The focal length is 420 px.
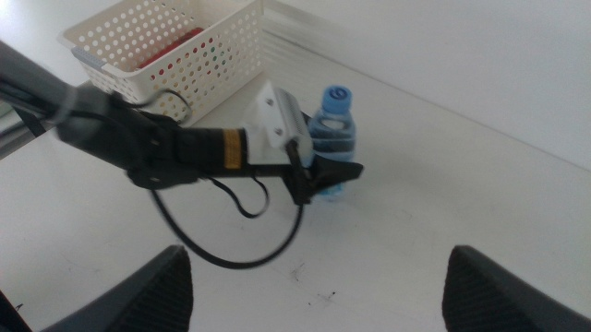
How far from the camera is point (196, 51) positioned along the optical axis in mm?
591

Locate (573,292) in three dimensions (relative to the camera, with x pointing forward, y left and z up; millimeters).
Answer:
(465, -317, -139)

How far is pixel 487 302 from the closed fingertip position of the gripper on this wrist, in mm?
45

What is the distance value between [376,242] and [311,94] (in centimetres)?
30.0

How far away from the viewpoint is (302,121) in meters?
0.41

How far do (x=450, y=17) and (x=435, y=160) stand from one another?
0.19 metres

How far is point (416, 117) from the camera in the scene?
0.66 metres

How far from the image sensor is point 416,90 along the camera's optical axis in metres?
0.68

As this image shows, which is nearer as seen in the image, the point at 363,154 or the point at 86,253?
the point at 86,253

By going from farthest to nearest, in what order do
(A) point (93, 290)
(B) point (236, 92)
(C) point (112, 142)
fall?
(B) point (236, 92) → (A) point (93, 290) → (C) point (112, 142)

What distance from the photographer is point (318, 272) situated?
1.613ft

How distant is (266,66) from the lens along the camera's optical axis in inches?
30.19

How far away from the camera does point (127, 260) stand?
51.1 centimetres

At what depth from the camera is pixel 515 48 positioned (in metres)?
0.53

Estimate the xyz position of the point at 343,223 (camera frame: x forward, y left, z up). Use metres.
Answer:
(0.535, -0.070, -0.071)

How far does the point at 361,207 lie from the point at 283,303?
0.17 m

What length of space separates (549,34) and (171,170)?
46.0 cm

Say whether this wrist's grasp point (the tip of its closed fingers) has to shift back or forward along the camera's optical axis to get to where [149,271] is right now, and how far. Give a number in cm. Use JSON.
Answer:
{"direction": "back", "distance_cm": 2.0}

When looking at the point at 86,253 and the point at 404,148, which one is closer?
the point at 86,253

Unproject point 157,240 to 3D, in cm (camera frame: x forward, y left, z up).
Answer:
(52.9, 16.7, -9.1)

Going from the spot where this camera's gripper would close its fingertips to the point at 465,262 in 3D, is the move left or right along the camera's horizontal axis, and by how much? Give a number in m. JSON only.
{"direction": "right", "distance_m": 0.036}

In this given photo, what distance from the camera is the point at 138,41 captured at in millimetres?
720

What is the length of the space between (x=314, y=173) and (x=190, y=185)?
0.717ft

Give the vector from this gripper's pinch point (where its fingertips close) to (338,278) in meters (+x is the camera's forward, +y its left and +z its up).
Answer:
(0.367, -0.050, -0.096)

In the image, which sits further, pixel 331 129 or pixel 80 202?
pixel 80 202

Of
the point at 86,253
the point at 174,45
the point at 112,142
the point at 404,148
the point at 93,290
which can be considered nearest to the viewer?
the point at 112,142

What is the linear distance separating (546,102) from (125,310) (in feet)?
1.99
